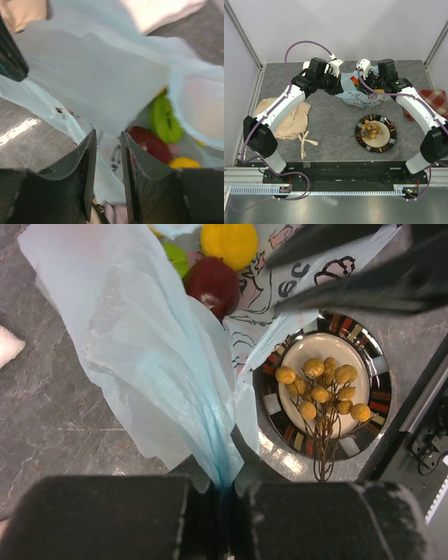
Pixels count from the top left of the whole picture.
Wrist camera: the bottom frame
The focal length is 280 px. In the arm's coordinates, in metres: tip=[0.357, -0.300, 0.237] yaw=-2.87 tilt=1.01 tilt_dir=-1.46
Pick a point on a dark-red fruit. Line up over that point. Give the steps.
Dark-red fruit: at (211, 283)
Going straight down, the gripper lands at: (186, 424)
Error right in the picture ≈ 0.019 m
Error up in the picture ≈ 0.163 m
Picture right, in the arm's axes = (cos(yaw), sin(yaw)) = (cos(-2.87), sin(-2.87)) = (-0.963, -0.268)
Picture up, in the arm's axes = (-sin(yaw), cos(yaw)) = (0.268, -0.963)
Move = error right × picture right + error up × picture up = 0.019 × (-0.963, -0.268) + 0.163 × (0.268, -0.963) = (0.025, -0.162) m
Goal = tip + move = (0.357, -0.300) + (0.025, -0.162) = (0.382, -0.462) m
Distance to move = √(0.025² + (-0.162)²) = 0.164 m
Lined up before the move (within 0.02 m)? 0.164 ≥ 0.02, so no
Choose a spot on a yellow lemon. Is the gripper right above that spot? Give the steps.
Yellow lemon: at (229, 242)
Going straight down, the gripper lands at: (186, 424)
Error right in the picture ≈ 0.043 m
Error up in the picture ≈ 0.227 m
Picture right, in the arm's axes = (cos(yaw), sin(yaw)) = (cos(-2.87), sin(-2.87)) = (-0.963, -0.268)
Picture up, in the arm's axes = (-sin(yaw), cos(yaw)) = (0.268, -0.963)
Move = error right × picture right + error up × picture up = 0.043 × (-0.963, -0.268) + 0.227 × (0.268, -0.963) = (0.019, -0.230) m
Goal = tip + move = (0.357, -0.300) + (0.019, -0.230) = (0.376, -0.530) m
Distance to move = √(0.019² + (-0.230)²) = 0.231 m
Lined up (within 0.02 m)? 0.231 ≥ 0.02, so no
